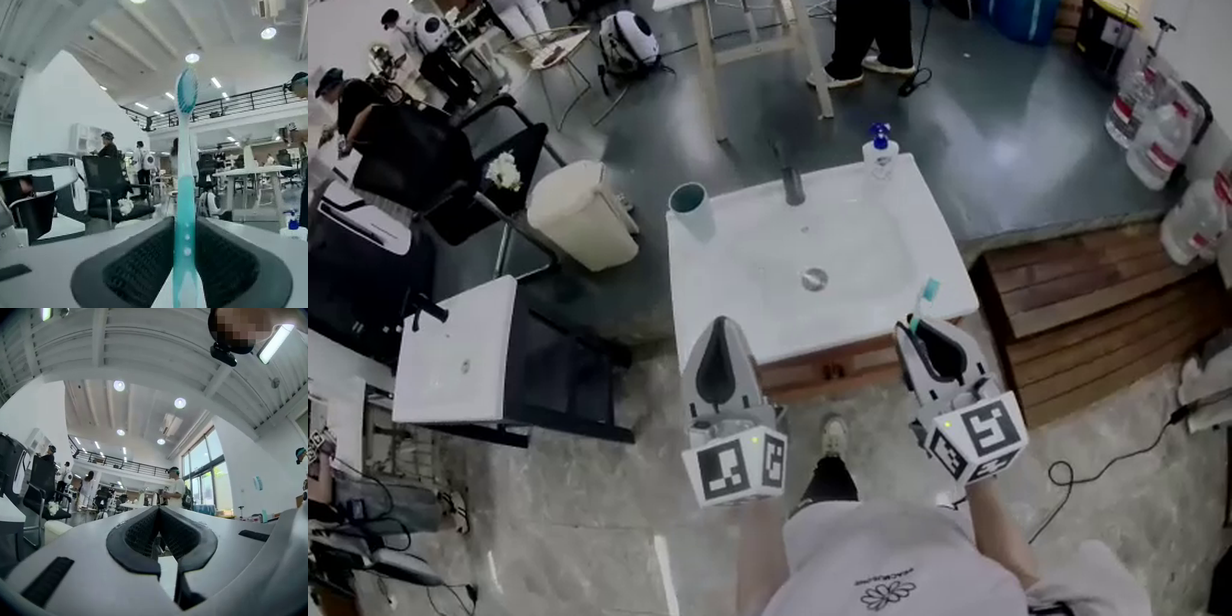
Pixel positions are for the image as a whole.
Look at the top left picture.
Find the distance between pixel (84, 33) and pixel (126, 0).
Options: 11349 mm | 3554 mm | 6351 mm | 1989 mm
1989 mm
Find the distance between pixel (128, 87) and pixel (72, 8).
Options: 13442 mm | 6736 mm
6736 mm
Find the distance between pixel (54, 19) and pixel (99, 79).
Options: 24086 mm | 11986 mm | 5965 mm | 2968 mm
5965 mm
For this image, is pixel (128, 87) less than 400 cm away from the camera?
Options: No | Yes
No
